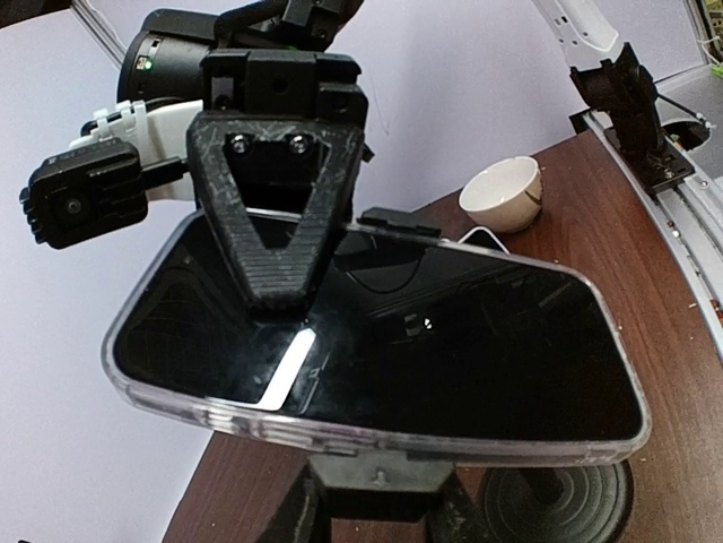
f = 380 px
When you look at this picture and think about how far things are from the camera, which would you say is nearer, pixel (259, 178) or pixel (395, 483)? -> Pixel (395, 483).
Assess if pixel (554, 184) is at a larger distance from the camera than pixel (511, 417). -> Yes.
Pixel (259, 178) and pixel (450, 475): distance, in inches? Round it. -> Around 4in.
